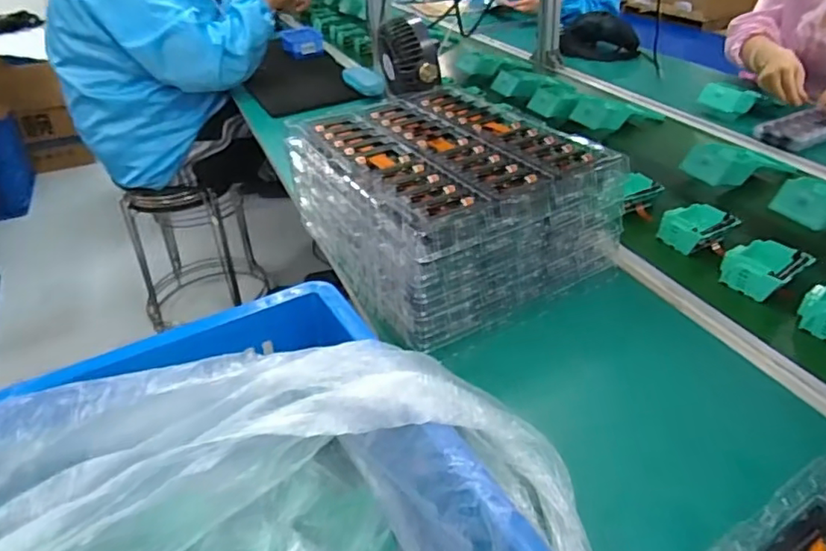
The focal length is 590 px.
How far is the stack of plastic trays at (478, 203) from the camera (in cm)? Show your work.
Edge pixels: (290, 168), (628, 168)
Actual size ≈ 44.0 cm
Size in pixels = 628 - 290 = 338 px
Depth = focal length · actual size / size in pixels = 590 · 44.0 / 338 = 76.8 cm
